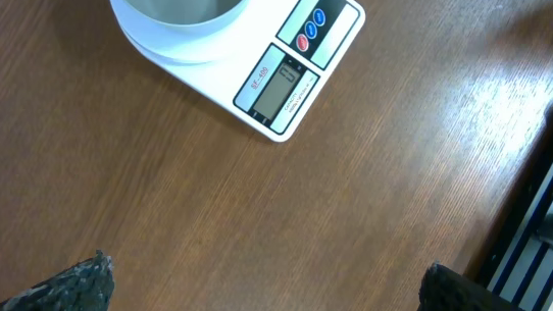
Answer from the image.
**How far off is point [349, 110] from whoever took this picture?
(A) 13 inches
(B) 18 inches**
(A) 13 inches

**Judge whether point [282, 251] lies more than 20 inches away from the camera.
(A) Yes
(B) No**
(B) No

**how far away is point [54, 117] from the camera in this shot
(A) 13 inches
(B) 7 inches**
(A) 13 inches

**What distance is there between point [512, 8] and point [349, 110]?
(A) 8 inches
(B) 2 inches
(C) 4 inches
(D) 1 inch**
(A) 8 inches

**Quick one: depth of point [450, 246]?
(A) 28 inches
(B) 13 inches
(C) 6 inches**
(B) 13 inches

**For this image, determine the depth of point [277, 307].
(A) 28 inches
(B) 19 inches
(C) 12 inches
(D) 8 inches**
(C) 12 inches

